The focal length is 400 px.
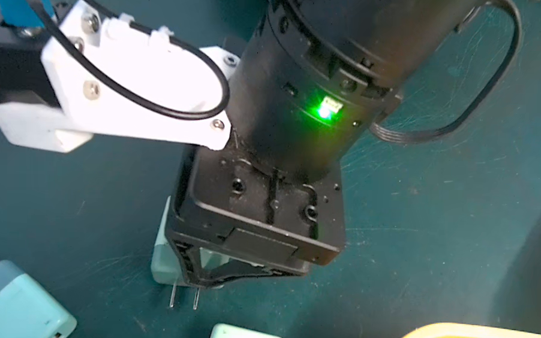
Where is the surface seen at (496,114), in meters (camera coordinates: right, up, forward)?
(0.202, 0.045, 0.332)

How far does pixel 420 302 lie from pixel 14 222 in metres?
0.25

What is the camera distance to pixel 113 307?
9.37 inches

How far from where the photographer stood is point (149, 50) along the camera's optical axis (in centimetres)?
16.5

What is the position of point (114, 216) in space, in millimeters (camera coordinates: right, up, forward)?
(-90, -26, 258)

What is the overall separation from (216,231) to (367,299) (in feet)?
0.44

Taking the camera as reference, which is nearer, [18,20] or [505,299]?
[18,20]

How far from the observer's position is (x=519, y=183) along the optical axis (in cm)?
30.5

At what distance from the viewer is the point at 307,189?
172 mm

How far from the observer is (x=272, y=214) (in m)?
0.16

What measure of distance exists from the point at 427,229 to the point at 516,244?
7.3 centimetres

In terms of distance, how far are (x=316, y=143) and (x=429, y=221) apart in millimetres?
169

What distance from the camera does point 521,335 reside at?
19.2 cm

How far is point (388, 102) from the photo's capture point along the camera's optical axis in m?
0.14

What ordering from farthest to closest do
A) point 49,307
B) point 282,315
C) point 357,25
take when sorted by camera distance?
point 282,315 → point 49,307 → point 357,25

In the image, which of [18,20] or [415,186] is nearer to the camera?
[18,20]

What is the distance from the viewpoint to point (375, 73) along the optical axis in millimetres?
125

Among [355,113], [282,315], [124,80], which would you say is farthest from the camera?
[282,315]

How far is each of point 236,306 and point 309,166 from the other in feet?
0.38

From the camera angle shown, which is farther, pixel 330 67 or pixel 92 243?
pixel 92 243

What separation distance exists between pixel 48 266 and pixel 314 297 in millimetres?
150

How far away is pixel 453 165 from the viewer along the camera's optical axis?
0.998ft

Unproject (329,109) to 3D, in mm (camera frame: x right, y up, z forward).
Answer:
(21, 19, 138)
